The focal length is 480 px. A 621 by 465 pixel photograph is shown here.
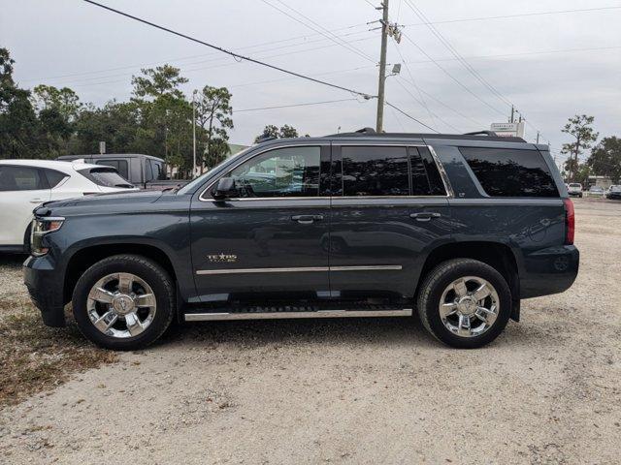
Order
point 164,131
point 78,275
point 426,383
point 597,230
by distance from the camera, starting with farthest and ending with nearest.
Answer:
point 164,131 → point 597,230 → point 78,275 → point 426,383

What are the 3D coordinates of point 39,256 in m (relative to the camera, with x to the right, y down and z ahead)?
(-2.36, 0.21, 4.20)

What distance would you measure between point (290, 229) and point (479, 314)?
1870 mm

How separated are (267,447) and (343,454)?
44cm

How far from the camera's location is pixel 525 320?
17.4 feet

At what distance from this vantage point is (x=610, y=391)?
356 cm

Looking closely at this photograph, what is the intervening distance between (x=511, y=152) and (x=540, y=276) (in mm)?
1172

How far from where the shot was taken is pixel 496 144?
452cm

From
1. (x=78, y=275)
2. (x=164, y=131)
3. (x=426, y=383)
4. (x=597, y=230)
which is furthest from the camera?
(x=164, y=131)

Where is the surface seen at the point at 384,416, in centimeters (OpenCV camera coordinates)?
(49, 120, 316)

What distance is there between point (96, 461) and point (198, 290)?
1745 millimetres

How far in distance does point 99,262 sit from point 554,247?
13.3ft

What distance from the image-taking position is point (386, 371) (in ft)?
12.7

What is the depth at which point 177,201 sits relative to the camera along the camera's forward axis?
165 inches

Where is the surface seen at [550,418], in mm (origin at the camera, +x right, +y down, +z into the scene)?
(1573, 1217, 3160)

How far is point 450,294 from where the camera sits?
436 cm

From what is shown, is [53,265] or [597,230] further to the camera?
[597,230]

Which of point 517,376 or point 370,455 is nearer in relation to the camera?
point 370,455

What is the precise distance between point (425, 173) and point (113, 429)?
10.5 ft

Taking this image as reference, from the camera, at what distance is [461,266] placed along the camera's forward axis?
4.29 meters

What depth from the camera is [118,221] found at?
4.11m

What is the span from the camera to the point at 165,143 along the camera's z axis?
52.2m

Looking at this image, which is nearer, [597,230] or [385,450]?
[385,450]
